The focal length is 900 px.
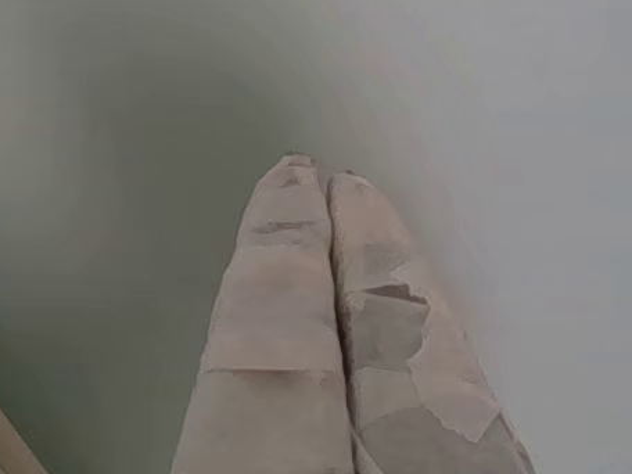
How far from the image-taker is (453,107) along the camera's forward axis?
0.720 feet

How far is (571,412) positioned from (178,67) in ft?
0.55

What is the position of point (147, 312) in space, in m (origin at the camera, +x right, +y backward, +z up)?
(-0.041, -0.210, -0.018)

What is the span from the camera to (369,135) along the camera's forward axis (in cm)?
21.5

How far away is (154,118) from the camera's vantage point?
0.20 metres

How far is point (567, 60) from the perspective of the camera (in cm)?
22.4

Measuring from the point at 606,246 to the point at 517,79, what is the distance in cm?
6.2

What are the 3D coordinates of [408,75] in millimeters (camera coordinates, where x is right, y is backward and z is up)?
(21, -211, 38)

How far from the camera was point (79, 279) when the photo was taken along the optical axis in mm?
205

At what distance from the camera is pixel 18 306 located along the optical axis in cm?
20.2

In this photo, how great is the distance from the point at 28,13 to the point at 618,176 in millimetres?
158

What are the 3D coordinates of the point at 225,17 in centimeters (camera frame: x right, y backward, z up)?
(-2.0, -19.1, 4.7)

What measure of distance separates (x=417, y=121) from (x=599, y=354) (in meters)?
0.10

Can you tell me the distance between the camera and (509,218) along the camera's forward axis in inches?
9.44

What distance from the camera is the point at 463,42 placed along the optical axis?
0.697ft

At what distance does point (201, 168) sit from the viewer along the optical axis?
0.20 metres

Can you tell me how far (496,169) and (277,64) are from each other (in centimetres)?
6.7
